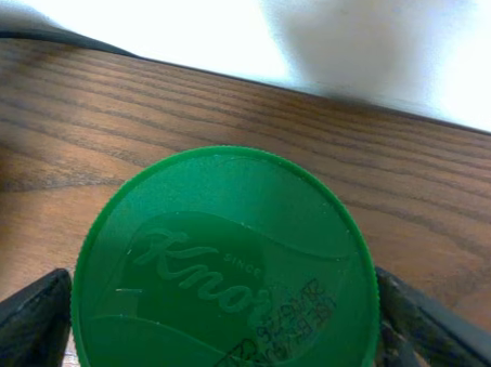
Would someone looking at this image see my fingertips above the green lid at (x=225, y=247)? No.
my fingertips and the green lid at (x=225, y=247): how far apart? The separation between the fingertips and the green lid at (x=225, y=247) measures 27 millimeters.
